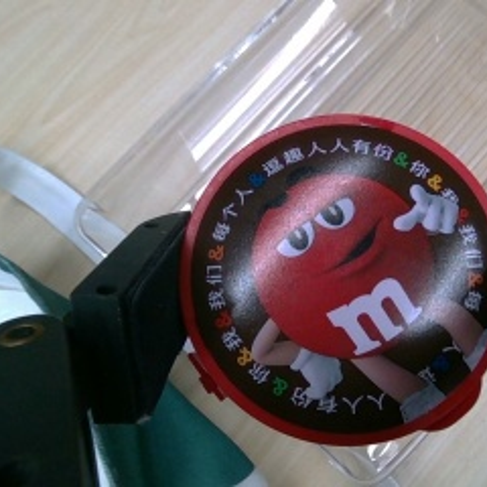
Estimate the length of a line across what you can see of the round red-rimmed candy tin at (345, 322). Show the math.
True span ≈ 6.4 cm
Edge pixels: (345, 116), (345, 443)
Span in the image = 443 - 116 = 327 px
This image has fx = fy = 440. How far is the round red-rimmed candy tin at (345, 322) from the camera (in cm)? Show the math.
Depth = focal length · true span / span in the image = 440 · 6.4 / 327 = 8.6 cm
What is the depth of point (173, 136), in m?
0.259
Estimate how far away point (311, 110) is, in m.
0.265
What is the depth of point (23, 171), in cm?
24.1
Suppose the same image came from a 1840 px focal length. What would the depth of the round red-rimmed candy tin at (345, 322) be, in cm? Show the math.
Depth = focal length · true span / span in the image = 1840 · 6.4 / 327 = 36.0 cm
